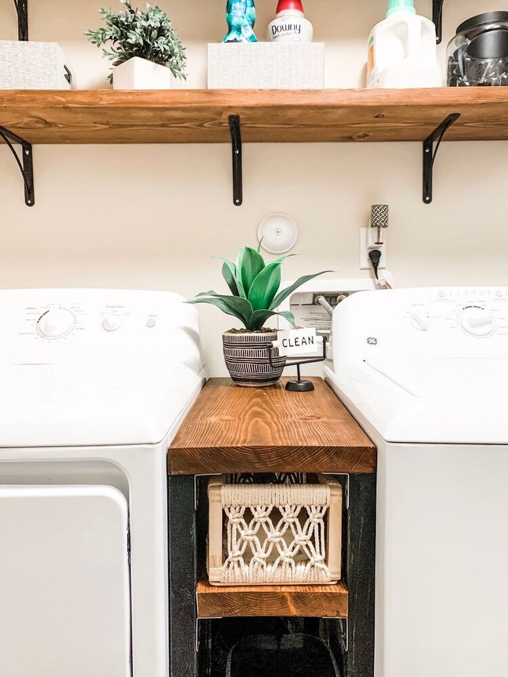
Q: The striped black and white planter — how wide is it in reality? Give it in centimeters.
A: 13
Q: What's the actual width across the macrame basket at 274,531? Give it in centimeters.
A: 19
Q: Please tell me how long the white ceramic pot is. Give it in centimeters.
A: 12
